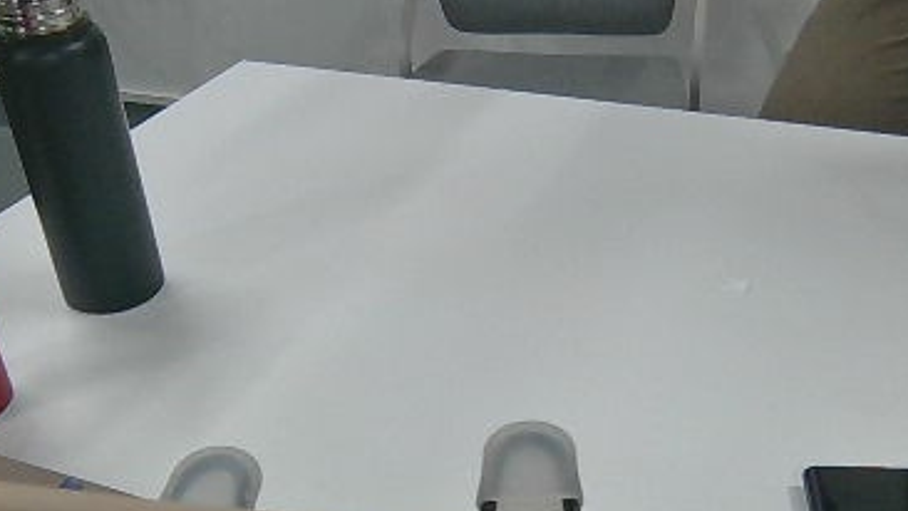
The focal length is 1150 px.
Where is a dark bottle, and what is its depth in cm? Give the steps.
Location: (50, 58)
Opposite edges: (19, 147), (123, 114)
Apparent size = sqrt((123 - 19)**2 + (147 - 114)**2) = 109 px
True size ~ 6.8 cm
Depth = focal length * true size / apparent size = 1150 * 6.8 / 109 = 71.7 cm
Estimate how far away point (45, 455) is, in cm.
67.3
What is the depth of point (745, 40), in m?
2.180
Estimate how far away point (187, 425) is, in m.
0.686
